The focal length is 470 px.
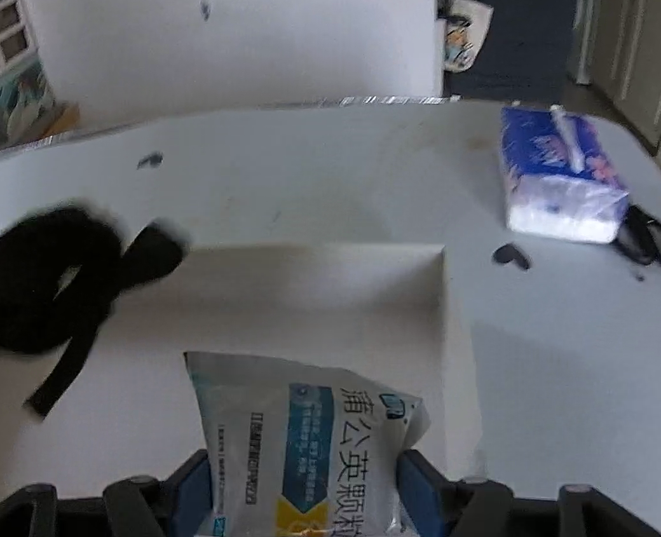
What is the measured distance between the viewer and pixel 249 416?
11.7 cm

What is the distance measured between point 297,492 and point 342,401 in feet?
0.090

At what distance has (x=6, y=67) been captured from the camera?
1.003 metres

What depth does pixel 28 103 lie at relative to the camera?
1.140 metres

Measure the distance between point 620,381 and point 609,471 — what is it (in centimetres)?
6.1

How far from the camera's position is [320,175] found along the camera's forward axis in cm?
40.7

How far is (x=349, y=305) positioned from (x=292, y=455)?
0.175 metres

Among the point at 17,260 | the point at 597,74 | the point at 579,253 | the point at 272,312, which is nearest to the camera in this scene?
the point at 17,260

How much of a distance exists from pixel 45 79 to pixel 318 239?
1.371 m

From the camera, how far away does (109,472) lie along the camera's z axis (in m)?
0.221

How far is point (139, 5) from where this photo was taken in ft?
3.607

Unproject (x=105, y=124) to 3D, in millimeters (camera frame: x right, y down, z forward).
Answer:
(-712, -490, 1365)

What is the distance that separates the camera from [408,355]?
26.5 cm

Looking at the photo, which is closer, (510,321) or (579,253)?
(510,321)

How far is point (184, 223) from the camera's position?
0.376m

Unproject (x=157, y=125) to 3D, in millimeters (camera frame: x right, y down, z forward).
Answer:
(-202, -176, 521)

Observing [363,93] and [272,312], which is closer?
[272,312]

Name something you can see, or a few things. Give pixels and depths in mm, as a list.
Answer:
- white box (429, 296): 276 mm
